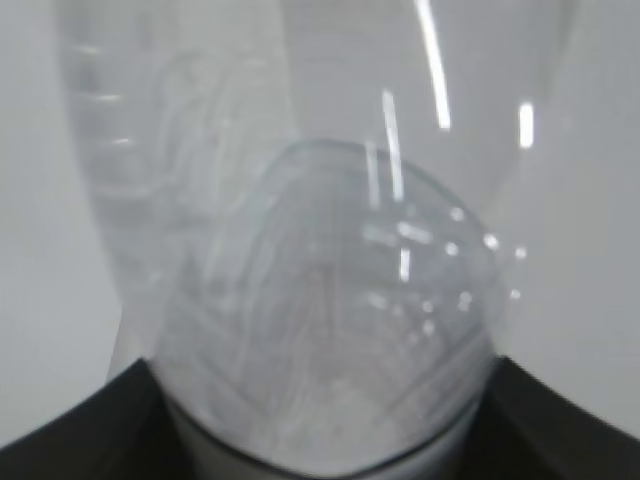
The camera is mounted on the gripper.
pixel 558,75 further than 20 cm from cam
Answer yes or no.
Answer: yes
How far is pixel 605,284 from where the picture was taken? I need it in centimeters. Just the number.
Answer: 38.3
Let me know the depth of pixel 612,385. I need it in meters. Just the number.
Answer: 0.373
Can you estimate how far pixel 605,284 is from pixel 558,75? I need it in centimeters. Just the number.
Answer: 17.4
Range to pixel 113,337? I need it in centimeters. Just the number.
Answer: 51.9
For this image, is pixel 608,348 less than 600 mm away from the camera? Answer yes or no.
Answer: yes
